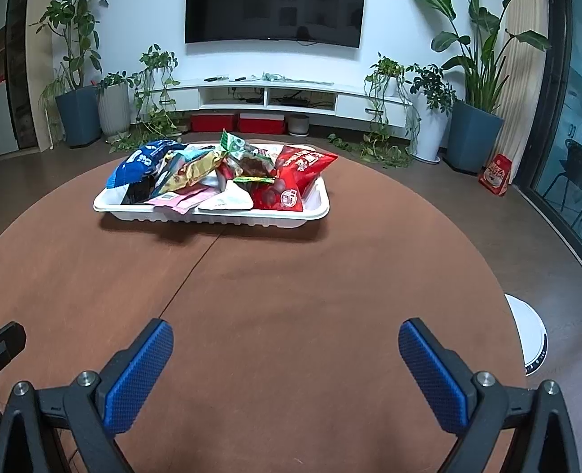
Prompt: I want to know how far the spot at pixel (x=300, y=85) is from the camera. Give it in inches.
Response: 63.8 in

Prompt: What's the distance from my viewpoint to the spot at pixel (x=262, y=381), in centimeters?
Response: 15.6 cm

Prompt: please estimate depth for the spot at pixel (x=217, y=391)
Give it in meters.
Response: 0.146 m

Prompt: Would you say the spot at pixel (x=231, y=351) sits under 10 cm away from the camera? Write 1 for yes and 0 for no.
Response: 0

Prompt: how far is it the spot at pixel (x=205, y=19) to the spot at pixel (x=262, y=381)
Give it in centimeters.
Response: 220.3 cm

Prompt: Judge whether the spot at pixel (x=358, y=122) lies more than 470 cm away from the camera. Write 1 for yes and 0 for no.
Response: 0

